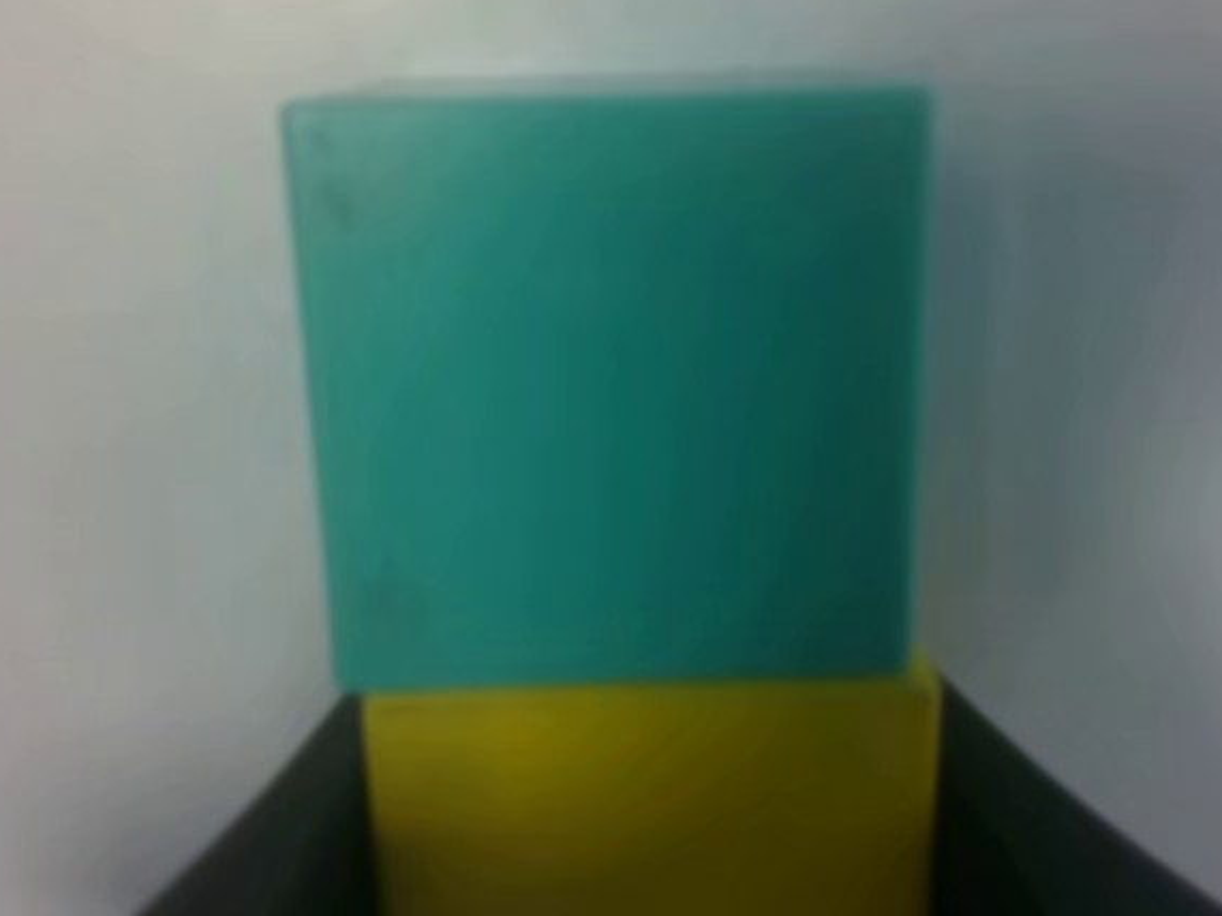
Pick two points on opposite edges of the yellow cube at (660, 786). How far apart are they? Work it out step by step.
Physical span ≈ 4.3 cm
Edge pixels: (369, 786), (936, 786)
Span in the image = 936 − 369 = 567 px
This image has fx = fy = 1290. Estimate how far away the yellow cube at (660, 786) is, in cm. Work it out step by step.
Distance = focal length × physical span ÷ span in the image = 1290 × 4.3 ÷ 567 = 9.8 cm
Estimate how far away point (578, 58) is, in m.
0.113
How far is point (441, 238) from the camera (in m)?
0.084
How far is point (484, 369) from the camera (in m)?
0.087
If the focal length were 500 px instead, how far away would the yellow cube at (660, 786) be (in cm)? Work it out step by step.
Distance = focal length × physical span ÷ span in the image = 500 × 4.3 ÷ 567 = 3.8 cm
